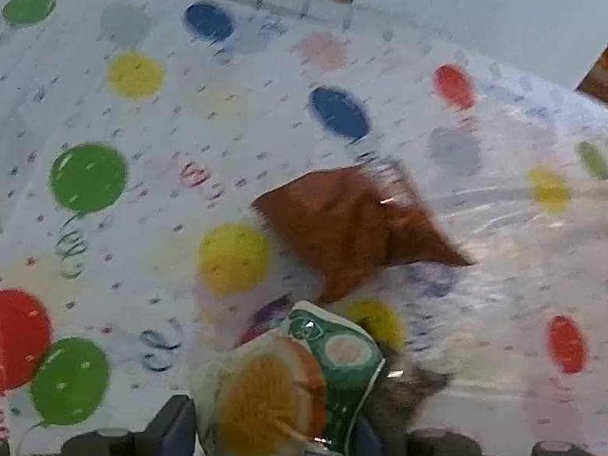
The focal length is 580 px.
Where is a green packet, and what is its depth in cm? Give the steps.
Pixel: (280, 404)
Endpoints: (193, 398), (349, 439)
Size in pixels = √((349 - 193)² + (439 - 398)²) = 161 px
True size ≈ 3.8 cm
Distance from the camera = focal length × true size / size in pixels = 580 × 3.8 / 161 = 13.7 cm
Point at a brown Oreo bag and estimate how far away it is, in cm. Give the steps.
Pixel: (357, 219)
Endpoints: (344, 168), (372, 273)
Size in pixels = √((372 - 344)² + (273 - 168)²) = 109 px
True size ≈ 5.6 cm
Distance from the camera = focal length × true size / size in pixels = 580 × 5.6 / 109 = 29.8 cm
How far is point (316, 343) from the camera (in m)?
0.139
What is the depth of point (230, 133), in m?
0.352
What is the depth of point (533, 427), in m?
0.294
